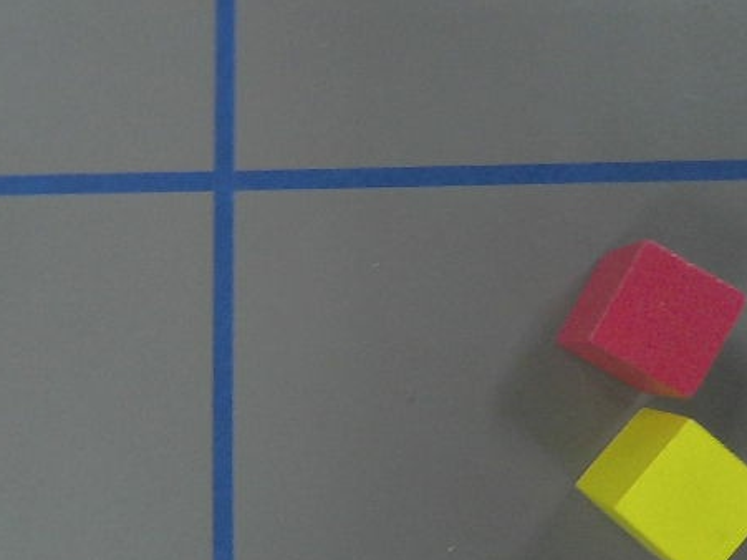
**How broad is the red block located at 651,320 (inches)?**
Roughly 2.4 inches.

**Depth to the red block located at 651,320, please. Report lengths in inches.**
Roughly 12.7 inches.

